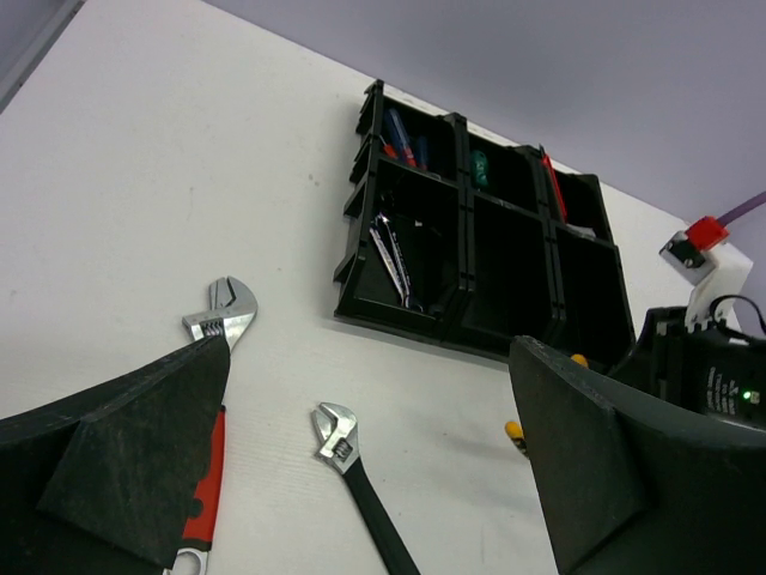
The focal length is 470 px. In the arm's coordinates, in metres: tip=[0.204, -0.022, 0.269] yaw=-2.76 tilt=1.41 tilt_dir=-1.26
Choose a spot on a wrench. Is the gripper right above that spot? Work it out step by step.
Wrench: pixel (333, 419)
Where the gripper would land: (237, 472)
Offset right in the image: about 0.078 m
Offset up in the image: about 0.050 m
Image right, in the arm's axes = (cos(yaw), sin(yaw)) = (cos(-2.76), sin(-2.76)) = (-0.928, -0.372)
Image up, in the arm's axes = (-sin(yaw), cos(yaw)) = (0.372, -0.928)
Move = offset right * image right + offset up * image up = 0.078 * (-0.928, -0.372) + 0.050 * (0.372, -0.928) = (-0.054, -0.075) m
Target = tip + move = (0.204, -0.022) + (-0.054, -0.075) = (0.150, -0.097) m
Distance to move = sqrt((-0.054)^2 + (-0.075)^2) = 0.092 m
Lined up (within 0.02 m)? 0.092 >= 0.02, so no
